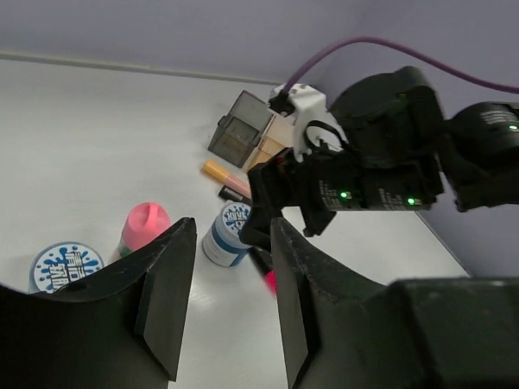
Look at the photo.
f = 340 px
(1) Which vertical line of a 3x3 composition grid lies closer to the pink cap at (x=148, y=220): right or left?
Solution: left
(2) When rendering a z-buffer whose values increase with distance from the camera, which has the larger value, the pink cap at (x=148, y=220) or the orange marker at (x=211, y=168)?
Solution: the orange marker
